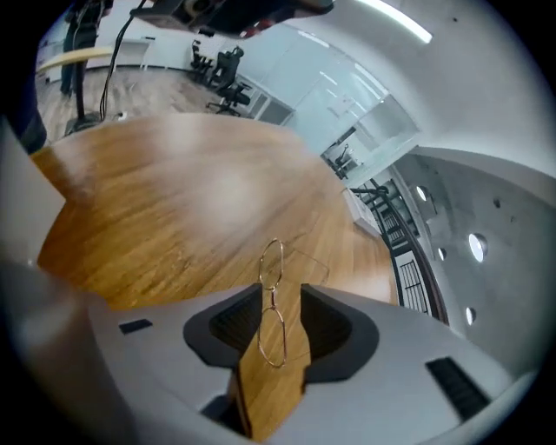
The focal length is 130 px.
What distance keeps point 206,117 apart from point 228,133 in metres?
0.073

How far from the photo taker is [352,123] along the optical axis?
2.011 m

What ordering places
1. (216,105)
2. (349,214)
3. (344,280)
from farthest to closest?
(216,105) → (349,214) → (344,280)

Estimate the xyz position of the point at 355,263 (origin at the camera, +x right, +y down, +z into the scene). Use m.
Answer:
(0.205, 0.118, 0.323)

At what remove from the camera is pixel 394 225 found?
536.3 cm

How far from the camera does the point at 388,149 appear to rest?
2.144 metres

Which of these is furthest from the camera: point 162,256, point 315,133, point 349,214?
point 315,133

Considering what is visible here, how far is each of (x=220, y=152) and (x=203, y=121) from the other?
4.62 inches

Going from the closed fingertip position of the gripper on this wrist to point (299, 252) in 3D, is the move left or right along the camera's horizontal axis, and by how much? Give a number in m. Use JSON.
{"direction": "right", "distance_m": 0.037}

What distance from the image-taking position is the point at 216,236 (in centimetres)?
14.1

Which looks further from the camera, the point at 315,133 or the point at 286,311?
the point at 315,133

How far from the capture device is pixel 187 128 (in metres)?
0.188

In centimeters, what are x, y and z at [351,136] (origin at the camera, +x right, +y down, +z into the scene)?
(263.0, -314.3, 408.9)

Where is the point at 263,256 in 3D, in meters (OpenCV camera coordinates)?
(-0.023, 0.047, 0.167)

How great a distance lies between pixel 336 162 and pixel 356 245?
5.375 metres

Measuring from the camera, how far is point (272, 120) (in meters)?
2.564

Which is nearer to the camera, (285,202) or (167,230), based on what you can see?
(167,230)

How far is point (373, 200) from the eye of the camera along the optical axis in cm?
185.3

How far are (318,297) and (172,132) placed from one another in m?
0.305

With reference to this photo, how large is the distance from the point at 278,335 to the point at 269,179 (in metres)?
0.260

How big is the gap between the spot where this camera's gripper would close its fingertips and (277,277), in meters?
0.062

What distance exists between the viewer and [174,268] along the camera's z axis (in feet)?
0.322

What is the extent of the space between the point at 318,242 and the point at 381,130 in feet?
17.731

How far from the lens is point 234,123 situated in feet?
0.976

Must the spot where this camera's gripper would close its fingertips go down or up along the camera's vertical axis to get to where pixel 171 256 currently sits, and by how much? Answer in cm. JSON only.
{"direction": "up", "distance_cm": 1.9}

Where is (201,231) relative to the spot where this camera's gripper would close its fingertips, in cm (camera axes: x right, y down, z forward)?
(-8.1, -4.1, 2.6)

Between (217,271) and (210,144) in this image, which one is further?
(210,144)
